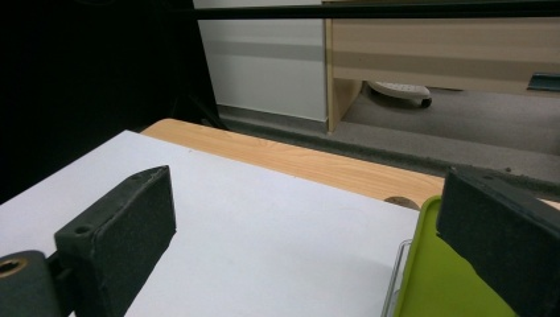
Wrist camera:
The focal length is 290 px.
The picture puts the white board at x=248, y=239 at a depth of 34.4 centimetres.
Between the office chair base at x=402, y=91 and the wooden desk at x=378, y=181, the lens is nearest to the wooden desk.
